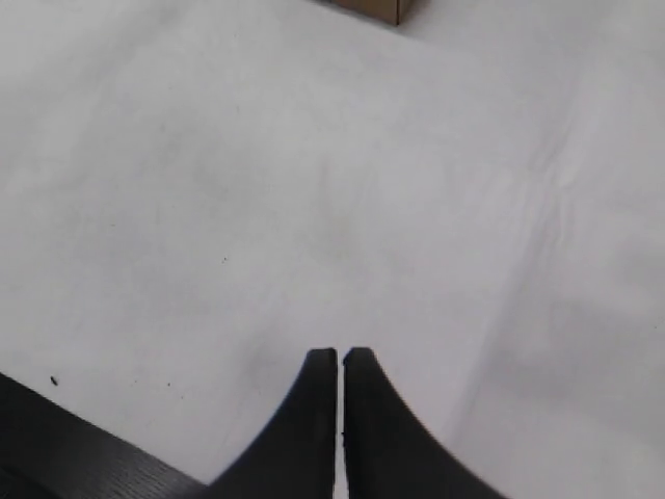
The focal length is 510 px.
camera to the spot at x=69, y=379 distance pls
37.7 cm

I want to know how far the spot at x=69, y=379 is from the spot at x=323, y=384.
35.2 cm

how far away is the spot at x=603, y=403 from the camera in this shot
34.6 cm

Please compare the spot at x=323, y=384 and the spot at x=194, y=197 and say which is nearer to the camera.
the spot at x=323, y=384

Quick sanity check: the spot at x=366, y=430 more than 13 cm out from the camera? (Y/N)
N

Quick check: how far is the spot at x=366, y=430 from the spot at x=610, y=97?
41.3 cm

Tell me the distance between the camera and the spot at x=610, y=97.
40.9 cm

